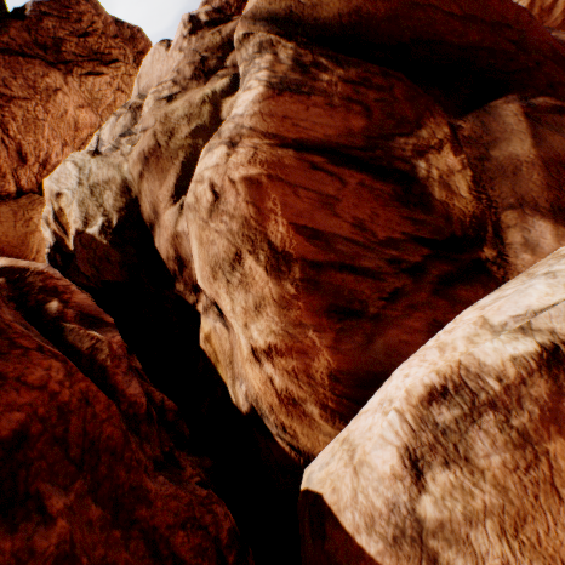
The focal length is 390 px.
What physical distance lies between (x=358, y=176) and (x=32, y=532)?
6.20 meters

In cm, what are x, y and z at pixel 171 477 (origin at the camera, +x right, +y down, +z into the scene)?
(-155, 270, 519)

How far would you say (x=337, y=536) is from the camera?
319cm

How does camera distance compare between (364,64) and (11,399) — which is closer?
(11,399)

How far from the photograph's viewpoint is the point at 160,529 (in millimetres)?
3834

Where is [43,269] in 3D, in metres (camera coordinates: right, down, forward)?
(-3.97, -0.21, 6.04)

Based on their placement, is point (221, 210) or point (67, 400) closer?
point (67, 400)

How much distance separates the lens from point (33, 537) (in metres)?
2.38

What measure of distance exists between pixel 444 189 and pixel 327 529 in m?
5.57

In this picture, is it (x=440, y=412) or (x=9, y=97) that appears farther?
(x=9, y=97)

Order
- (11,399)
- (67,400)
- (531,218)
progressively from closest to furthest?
(11,399)
(67,400)
(531,218)

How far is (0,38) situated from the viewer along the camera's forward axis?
977 inches

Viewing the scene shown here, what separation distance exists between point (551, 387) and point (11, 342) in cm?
436

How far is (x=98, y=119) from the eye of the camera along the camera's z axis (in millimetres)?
28245

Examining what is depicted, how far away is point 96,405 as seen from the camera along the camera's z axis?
3.66 m

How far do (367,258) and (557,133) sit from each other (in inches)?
156

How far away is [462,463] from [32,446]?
3.29 m

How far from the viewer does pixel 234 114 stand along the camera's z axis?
6718mm

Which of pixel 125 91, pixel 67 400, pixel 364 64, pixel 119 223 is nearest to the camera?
pixel 67 400

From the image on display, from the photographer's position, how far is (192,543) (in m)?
4.02

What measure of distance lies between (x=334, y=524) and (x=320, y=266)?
10.5 feet

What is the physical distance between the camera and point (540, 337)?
3109 millimetres

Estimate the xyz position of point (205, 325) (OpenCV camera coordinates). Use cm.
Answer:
(-160, 89, 784)
